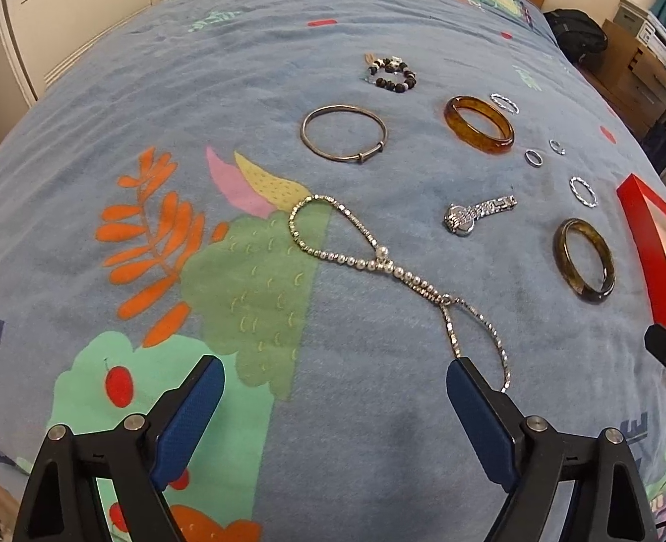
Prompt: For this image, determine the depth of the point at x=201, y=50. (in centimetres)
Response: 27.7 cm

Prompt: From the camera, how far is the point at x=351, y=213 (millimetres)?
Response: 192 mm

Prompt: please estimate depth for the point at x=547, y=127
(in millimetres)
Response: 286 mm

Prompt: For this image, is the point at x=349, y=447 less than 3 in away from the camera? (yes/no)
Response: no

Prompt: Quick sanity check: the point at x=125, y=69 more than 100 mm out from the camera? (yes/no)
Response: yes

